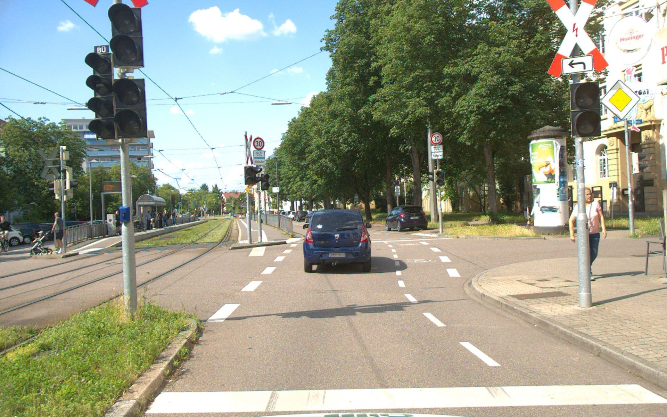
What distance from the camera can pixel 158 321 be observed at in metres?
7.33

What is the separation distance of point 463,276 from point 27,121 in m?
65.1

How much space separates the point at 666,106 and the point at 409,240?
14434mm

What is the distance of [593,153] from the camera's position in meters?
39.9

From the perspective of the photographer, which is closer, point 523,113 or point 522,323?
point 522,323

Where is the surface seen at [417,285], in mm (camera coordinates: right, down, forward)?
(1612, 1581, 11555)

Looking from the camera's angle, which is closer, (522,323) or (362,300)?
(522,323)

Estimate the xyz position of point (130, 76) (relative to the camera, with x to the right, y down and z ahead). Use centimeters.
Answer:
(-273, -160, 735)

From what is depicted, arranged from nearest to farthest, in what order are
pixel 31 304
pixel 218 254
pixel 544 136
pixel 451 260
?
1. pixel 31 304
2. pixel 451 260
3. pixel 218 254
4. pixel 544 136

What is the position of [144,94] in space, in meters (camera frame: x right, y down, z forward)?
(-2.50, -1.36, 7.23)

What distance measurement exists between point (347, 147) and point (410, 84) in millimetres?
17228

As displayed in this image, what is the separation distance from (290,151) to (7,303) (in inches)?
1737

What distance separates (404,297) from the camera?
10.1 meters

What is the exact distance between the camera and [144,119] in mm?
7235

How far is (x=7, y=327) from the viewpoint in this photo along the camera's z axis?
7609 mm

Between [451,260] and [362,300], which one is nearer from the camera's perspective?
[362,300]

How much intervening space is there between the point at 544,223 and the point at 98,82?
20.1m

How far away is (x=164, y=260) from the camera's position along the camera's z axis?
18508 mm

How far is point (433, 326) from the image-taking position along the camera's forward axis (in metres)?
7.61

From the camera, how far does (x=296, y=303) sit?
9.52m

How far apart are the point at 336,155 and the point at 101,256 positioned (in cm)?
2746

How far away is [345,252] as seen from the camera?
1347 cm

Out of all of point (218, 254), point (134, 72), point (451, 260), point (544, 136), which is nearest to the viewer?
point (134, 72)
